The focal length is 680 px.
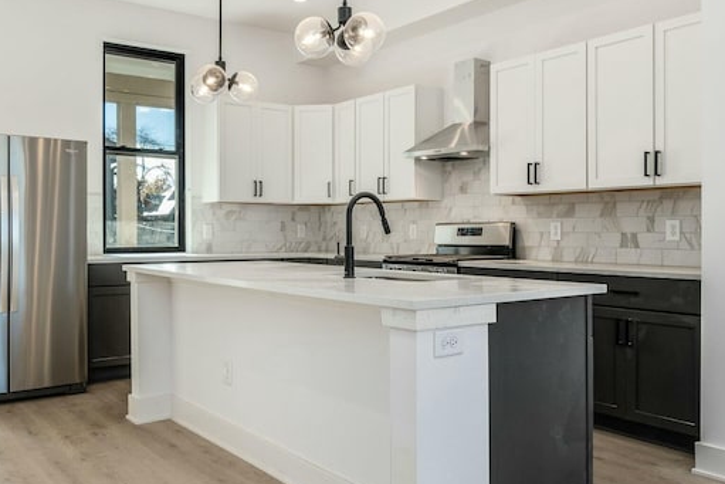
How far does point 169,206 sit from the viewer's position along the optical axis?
587 cm

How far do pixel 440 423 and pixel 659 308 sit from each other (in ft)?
5.99

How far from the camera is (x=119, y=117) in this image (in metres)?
5.56

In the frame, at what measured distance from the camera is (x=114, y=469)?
3.05 m

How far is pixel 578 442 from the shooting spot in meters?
2.51

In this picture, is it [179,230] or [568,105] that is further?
[179,230]

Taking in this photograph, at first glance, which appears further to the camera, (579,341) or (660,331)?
(660,331)

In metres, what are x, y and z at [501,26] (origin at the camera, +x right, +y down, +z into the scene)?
(1.02, -1.59, 5.06)

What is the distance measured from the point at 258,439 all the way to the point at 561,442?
4.55ft

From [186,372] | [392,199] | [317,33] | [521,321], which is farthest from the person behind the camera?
[392,199]

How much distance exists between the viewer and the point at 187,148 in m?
5.90

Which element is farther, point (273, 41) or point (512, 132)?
point (273, 41)

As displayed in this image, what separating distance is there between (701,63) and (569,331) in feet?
5.43

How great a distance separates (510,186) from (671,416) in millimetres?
1808

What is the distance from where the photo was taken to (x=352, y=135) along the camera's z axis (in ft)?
19.3

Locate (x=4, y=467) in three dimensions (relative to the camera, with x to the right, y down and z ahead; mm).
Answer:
(-1660, 1048, 3061)

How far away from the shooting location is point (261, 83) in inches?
249

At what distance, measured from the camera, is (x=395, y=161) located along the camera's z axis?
5510 mm

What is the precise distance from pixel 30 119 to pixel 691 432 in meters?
4.83

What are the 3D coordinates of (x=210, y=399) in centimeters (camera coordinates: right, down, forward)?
(-81, 84, 356)

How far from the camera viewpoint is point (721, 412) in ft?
10.1

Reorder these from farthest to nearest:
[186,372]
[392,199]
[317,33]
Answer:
[392,199] → [186,372] → [317,33]

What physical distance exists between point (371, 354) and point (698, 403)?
1.76 meters
